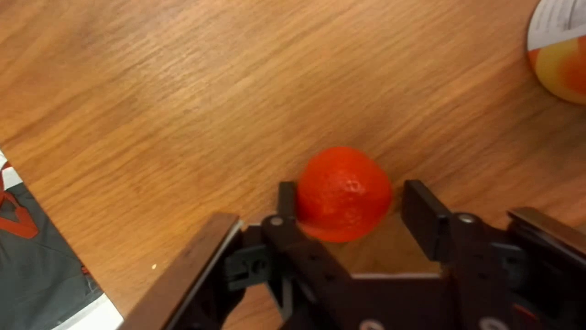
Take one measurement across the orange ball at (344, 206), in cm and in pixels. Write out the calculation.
Physical size: about 4.6 cm
Endpoints: (344, 146), (344, 242)
Size in the image = 242 - 146 = 96 px
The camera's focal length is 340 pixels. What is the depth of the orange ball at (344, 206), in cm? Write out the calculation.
Depth = focal length * physical size / size in the image = 340 * 4.6 / 96 = 16.3 cm
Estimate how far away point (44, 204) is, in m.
0.185
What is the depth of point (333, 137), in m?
0.178
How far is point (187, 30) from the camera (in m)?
0.170
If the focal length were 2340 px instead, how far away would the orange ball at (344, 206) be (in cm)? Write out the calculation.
Depth = focal length * physical size / size in the image = 2340 * 4.6 / 96 = 112.1 cm
